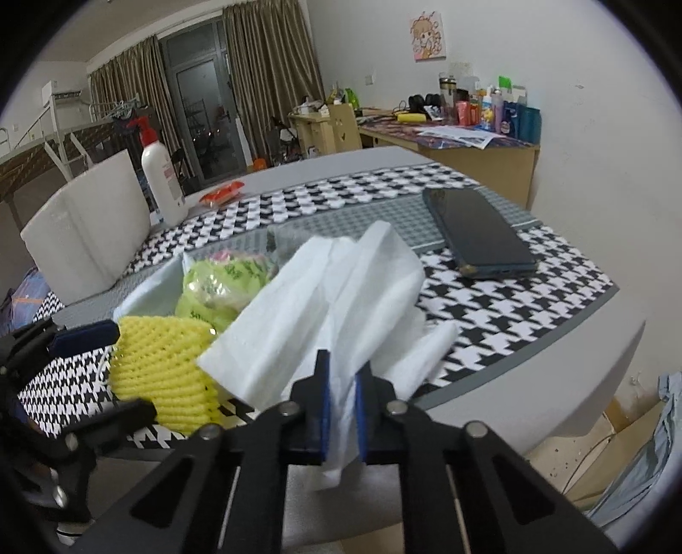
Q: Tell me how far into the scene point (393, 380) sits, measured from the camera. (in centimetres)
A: 11.9
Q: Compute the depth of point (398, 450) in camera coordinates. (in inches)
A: 2.5
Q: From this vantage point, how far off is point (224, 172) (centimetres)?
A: 336.3
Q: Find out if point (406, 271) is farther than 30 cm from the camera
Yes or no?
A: no
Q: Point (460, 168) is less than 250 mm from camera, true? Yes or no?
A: no
